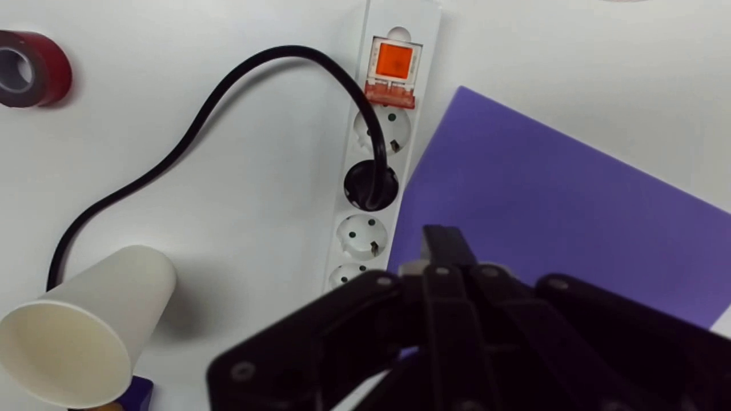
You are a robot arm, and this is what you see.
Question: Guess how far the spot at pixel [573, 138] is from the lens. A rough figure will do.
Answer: 334 millimetres.

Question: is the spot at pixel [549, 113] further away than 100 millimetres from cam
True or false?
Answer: True.

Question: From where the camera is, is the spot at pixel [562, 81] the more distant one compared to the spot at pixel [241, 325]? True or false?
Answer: False.

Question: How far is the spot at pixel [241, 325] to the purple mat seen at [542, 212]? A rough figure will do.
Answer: 291 millimetres.

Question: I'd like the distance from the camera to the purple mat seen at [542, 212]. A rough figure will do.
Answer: 355 millimetres.

